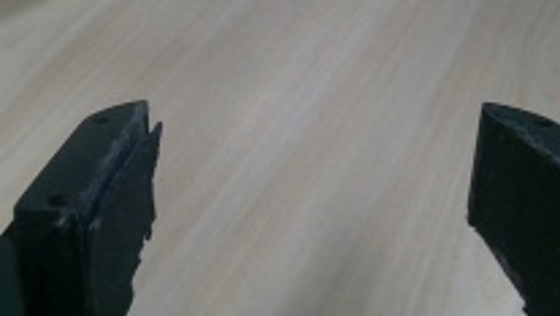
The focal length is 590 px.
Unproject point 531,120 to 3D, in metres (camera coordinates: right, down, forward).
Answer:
(0.041, -0.006, 0.096)

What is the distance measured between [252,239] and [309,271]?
0.72 inches

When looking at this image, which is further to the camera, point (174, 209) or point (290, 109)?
point (290, 109)

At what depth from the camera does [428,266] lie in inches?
6.62

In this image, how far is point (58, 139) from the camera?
182mm

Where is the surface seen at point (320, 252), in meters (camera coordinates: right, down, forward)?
(0.011, 0.026, 0.168)

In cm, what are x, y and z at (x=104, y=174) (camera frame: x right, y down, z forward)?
(-2.3, 0.2, 7.8)

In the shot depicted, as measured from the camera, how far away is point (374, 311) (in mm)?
160

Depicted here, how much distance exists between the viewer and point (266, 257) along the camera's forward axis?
6.53 inches

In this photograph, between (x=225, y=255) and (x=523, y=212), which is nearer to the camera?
(x=523, y=212)

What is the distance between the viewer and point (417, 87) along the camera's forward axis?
0.667 feet

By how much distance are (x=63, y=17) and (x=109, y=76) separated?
3.5cm

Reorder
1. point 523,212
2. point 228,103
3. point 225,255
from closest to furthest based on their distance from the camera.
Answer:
1. point 523,212
2. point 225,255
3. point 228,103

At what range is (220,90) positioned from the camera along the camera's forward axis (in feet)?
0.644

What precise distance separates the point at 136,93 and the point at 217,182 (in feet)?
0.144

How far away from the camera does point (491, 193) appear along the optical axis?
99 millimetres

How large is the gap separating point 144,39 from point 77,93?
0.032m

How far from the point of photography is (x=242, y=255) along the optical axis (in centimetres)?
16.6

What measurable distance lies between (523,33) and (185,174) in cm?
13.8

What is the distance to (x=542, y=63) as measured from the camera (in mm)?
214

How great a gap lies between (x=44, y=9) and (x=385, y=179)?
0.137m

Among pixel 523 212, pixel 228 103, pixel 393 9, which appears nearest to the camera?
pixel 523 212

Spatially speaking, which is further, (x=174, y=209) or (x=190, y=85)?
(x=190, y=85)
